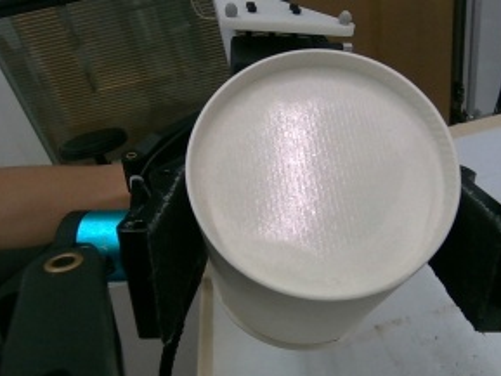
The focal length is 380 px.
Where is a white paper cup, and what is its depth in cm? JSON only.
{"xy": [323, 172], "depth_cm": 9.2}
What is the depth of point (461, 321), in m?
0.303
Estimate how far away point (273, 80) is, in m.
0.098
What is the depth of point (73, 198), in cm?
33.8
